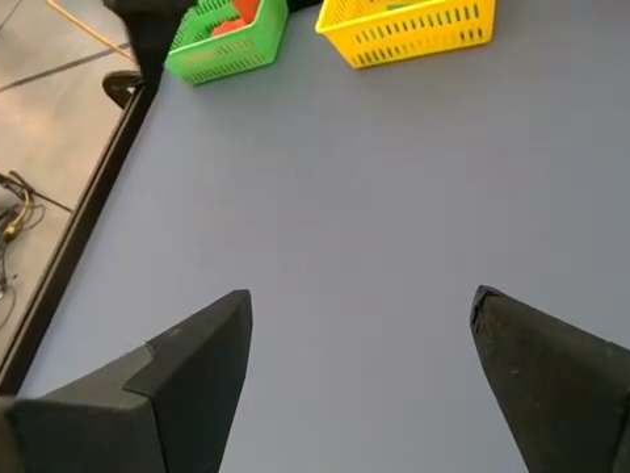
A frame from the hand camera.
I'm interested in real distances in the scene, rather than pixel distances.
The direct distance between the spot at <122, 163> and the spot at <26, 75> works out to 407.6 cm.
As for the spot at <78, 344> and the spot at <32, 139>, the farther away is the spot at <32, 139>.
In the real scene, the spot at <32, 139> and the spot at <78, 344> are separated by 317.9 cm, point to point.
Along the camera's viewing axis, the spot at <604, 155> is 26.2 cm out.
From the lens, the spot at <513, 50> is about 33.5 cm away.
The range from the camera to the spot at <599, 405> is 6.3 cm.
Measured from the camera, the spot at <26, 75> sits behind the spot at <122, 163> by 315.1 cm.
